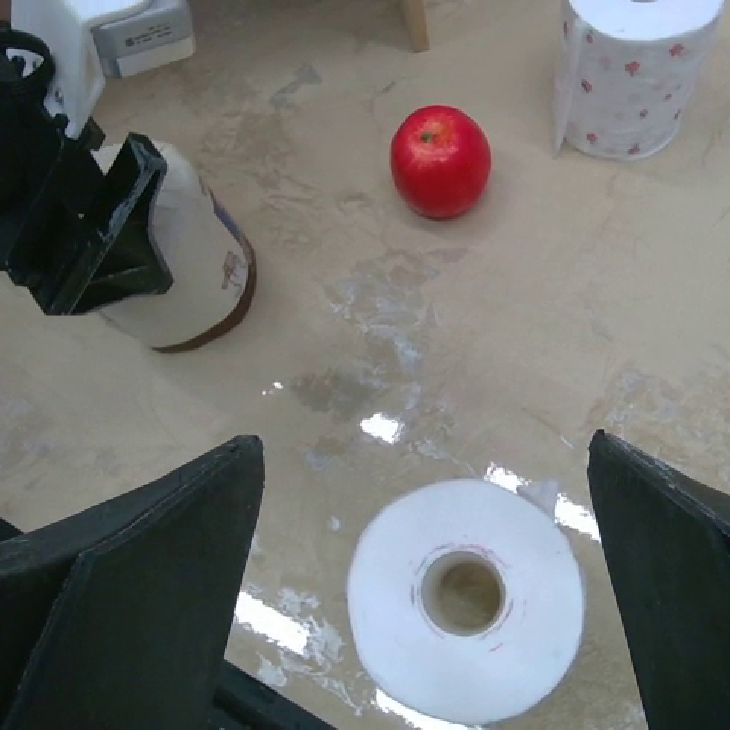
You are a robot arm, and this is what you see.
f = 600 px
Vertical direction of the red apple from the bare white roll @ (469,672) in the frame: up
The depth of the bare white roll relative to the red apple, from the camera's perspective: closer.
Looking at the bare white roll, you'd find the gripper off to the left in this shot.
